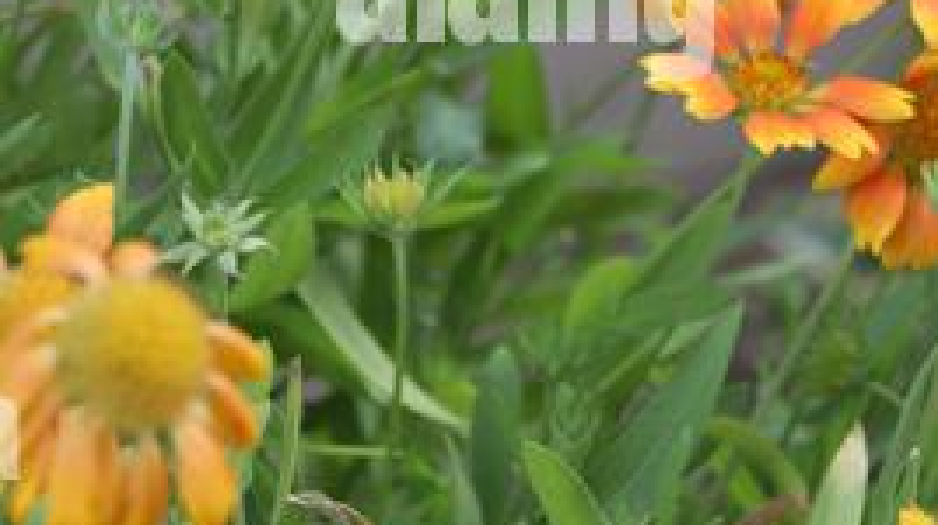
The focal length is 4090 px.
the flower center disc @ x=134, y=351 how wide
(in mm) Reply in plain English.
Just about 25 mm.
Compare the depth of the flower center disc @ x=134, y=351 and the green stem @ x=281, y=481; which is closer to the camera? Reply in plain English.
Pretty sure it's the flower center disc.
